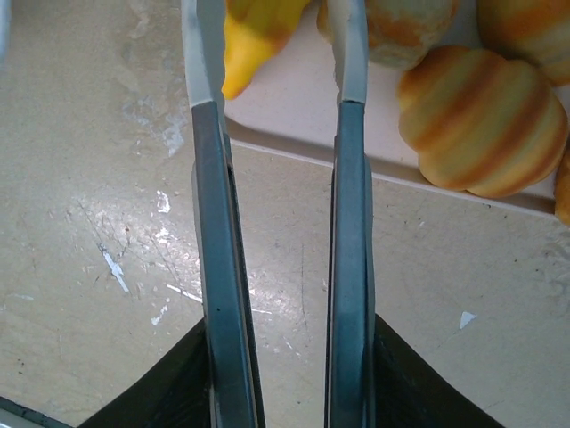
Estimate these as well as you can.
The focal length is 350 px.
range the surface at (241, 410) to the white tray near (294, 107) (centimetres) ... 17
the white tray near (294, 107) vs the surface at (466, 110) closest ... surface at (466, 110)
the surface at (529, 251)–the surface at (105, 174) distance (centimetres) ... 27
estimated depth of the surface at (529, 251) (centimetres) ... 22
